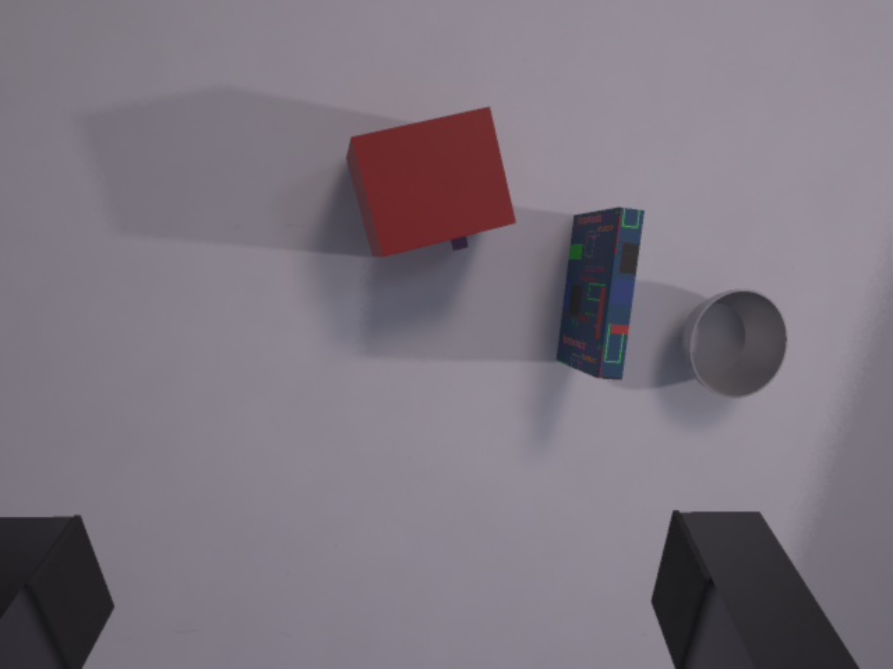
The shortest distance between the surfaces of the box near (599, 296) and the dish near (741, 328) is 5.9 centimetres.
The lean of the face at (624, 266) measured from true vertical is 90 deg.
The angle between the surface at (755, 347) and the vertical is 26 deg.
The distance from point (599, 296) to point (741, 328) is 13.7 centimetres.
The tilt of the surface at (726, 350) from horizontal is 0 deg.
